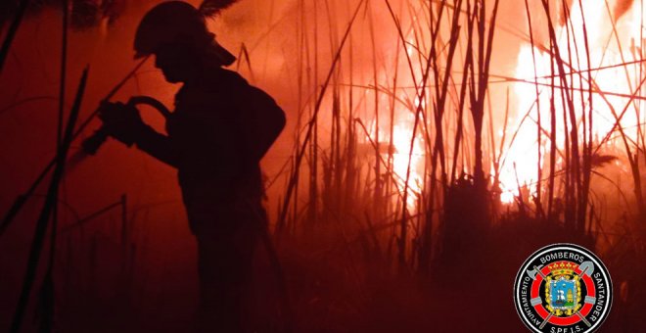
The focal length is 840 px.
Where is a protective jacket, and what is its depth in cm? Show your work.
Location: (218, 146)
Opposite edges: (208, 230), (226, 70)
Size in pixels = sqrt((226 - 208)**2 + (230 - 70)**2) = 161 px
Physical size ~ 63.3 cm
Distance = focal length * physical size / size in pixels = 840 * 63.3 / 161 = 330.3 cm
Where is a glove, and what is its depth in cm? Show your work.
Location: (121, 121)
Opposite edges: (101, 105), (139, 135)
Size in pixels = sqrt((139 - 101)**2 + (135 - 105)**2) = 48 px
Physical size ~ 17.9 cm
Distance = focal length * physical size / size in pixels = 840 * 17.9 / 48 = 313.2 cm
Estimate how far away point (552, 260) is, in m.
3.436
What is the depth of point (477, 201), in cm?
367.7
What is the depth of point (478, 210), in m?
3.693
